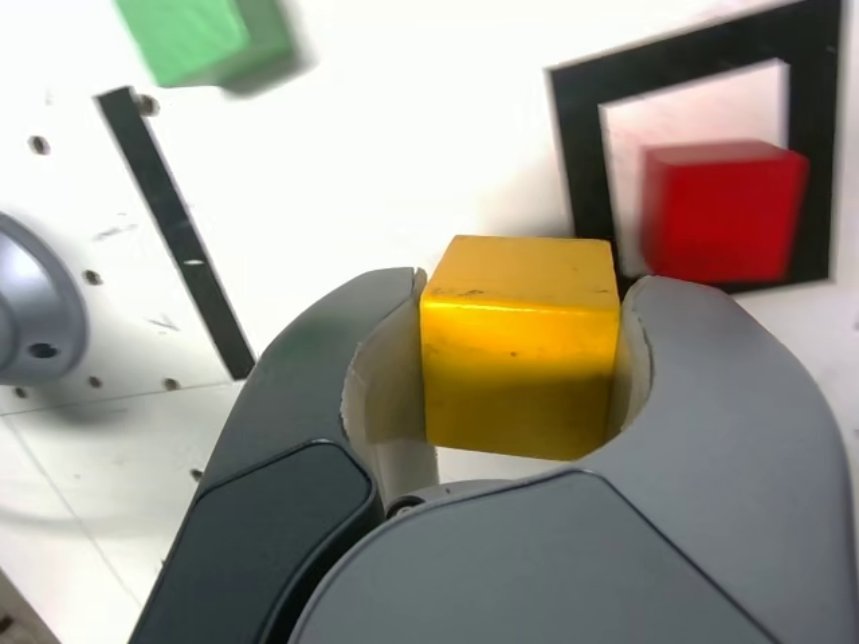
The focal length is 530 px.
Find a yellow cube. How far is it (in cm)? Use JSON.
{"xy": [522, 352], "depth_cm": 10.6}
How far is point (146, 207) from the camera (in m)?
0.250
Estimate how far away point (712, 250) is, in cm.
17.5
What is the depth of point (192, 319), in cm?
27.4
